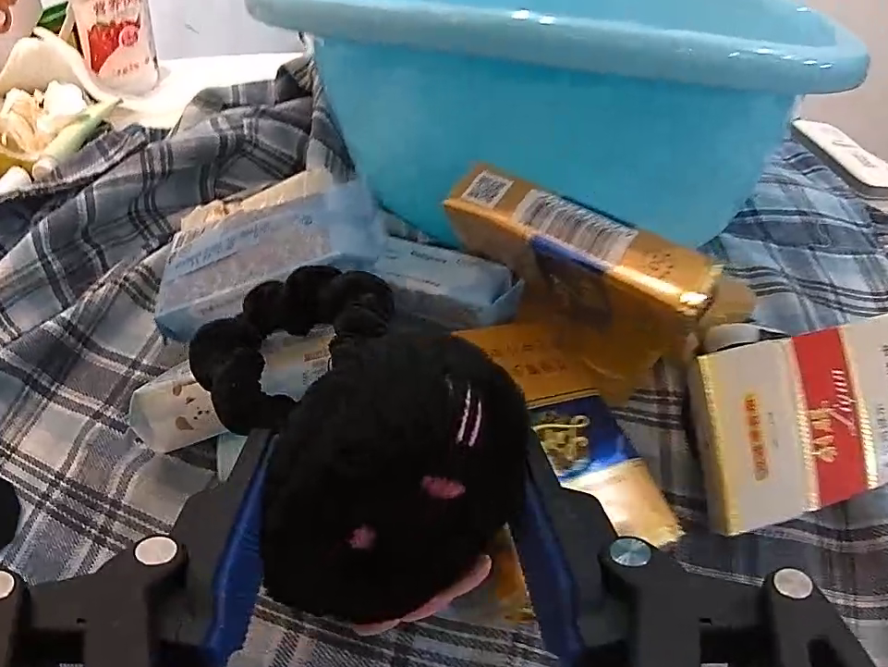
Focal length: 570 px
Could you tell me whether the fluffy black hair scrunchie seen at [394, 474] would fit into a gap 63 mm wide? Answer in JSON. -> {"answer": true}
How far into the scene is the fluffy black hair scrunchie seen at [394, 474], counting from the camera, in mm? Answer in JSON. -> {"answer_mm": 94}
